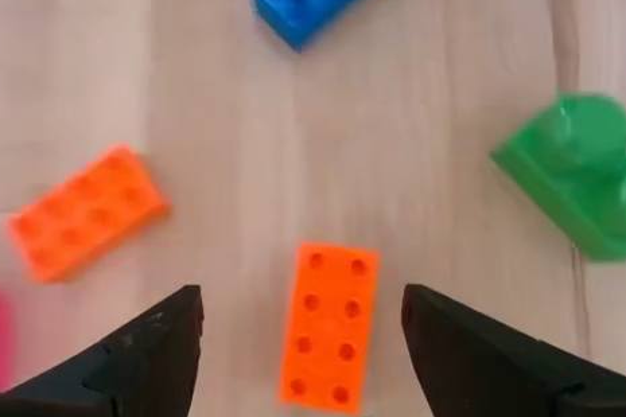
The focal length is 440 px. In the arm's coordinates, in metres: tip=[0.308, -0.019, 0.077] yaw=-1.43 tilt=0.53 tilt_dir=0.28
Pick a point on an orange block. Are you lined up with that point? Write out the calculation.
Orange block: pixel (329, 327)
Going straight down, the gripper lands at: (302, 313)
Error right in the picture: about 0.010 m
Error up in the picture: about -0.006 m
Picture right, in the arm's axes = (cos(yaw), sin(yaw)) = (cos(-1.43), sin(-1.43)) = (0.140, -0.990)
Picture up, in the arm's axes = (-sin(yaw), cos(yaw)) = (0.990, 0.140)
Move = error right * picture right + error up * picture up = 0.010 * (0.140, -0.990) + (-0.006) * (0.990, 0.140) = (-0.005, -0.011) m
Target = tip + move = (0.308, -0.019) + (-0.005, -0.011) = (0.303, -0.030) m
Distance to move = sqrt((-0.005)^2 + (-0.011)^2) = 0.012 m
Lined up (within 0.02 m)? 0.012 < 0.02, so yes
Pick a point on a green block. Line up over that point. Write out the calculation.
Green block: pixel (588, 179)
Going straight down, the gripper lands at: (302, 313)
Error right in the picture: about 0.107 m
Error up in the picture: about 0.048 m
Picture right, in the arm's axes = (cos(yaw), sin(yaw)) = (cos(-1.43), sin(-1.43)) = (0.140, -0.990)
Picture up, in the arm's axes = (-sin(yaw), cos(yaw)) = (0.990, 0.140)
Move = error right * picture right + error up * picture up = 0.107 * (0.140, -0.990) + 0.048 * (0.990, 0.140) = (0.062, -0.099) m
Target = tip + move = (0.308, -0.019) + (0.062, -0.099) = (0.370, -0.118) m
Distance to move = sqrt(0.062^2 + (-0.099)^2) = 0.117 m
Lined up to begin with (within 0.02 m)? 0.117 >= 0.02, so no
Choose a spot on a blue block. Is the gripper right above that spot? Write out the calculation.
Blue block: pixel (299, 10)
Going straight down, the gripper lands at: (302, 313)
Error right in the picture: about 0.002 m
Error up in the picture: about 0.129 m
Picture right, in the arm's axes = (cos(yaw), sin(yaw)) = (cos(-1.43), sin(-1.43)) = (0.140, -0.990)
Picture up, in the arm's axes = (-sin(yaw), cos(yaw)) = (0.990, 0.140)
Move = error right * picture right + error up * picture up = 0.002 * (0.140, -0.990) + 0.129 * (0.990, 0.140) = (0.128, 0.016) m
Target = tip + move = (0.308, -0.019) + (0.128, 0.016) = (0.436, -0.003) m
Distance to move = sqrt(0.128^2 + 0.016^2) = 0.129 m
Lined up (within 0.02 m)? 0.129 >= 0.02, so no
